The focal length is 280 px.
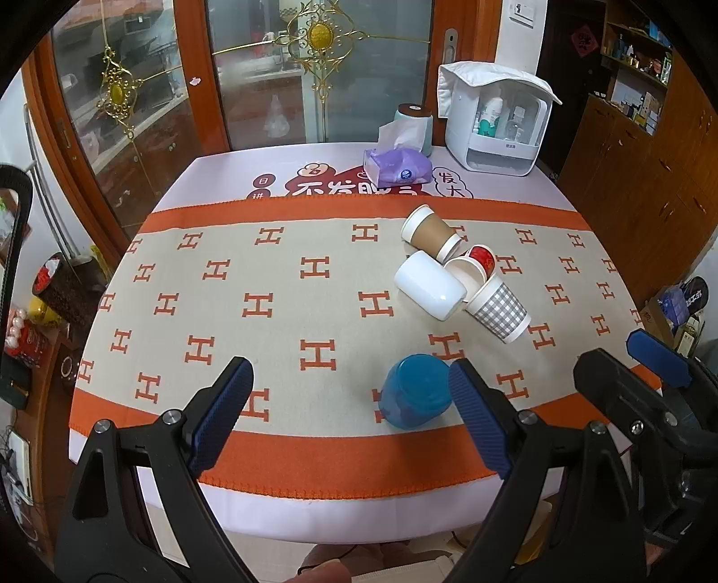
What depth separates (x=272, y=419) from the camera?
0.995ft

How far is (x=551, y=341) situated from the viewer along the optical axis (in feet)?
1.195

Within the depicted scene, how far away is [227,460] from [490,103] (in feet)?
2.886

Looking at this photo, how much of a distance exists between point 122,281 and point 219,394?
21.63 inches

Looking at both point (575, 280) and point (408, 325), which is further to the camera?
point (575, 280)

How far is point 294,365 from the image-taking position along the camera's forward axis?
0.351 metres

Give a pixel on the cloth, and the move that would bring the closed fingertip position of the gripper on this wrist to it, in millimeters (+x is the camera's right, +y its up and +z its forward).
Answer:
[278, 278], offset (-119, 41, 308)

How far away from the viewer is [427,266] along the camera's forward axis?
0.382 m

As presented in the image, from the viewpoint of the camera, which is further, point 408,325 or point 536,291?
point 536,291

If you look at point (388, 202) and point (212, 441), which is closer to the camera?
point (212, 441)

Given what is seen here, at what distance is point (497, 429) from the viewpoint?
0.070 meters

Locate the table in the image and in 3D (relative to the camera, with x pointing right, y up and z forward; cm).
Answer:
[341, 511], at (-1.2, -26.2, 23.5)

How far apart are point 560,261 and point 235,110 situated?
0.966 m

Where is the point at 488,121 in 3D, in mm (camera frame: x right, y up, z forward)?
(353, 417, 563)

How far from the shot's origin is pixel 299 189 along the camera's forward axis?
596mm

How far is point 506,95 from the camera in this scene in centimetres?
51.0

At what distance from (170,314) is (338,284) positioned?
11.43 inches

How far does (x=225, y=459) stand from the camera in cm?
26.5

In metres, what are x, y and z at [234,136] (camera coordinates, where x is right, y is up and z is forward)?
(-0.380, 0.472, 0.742)
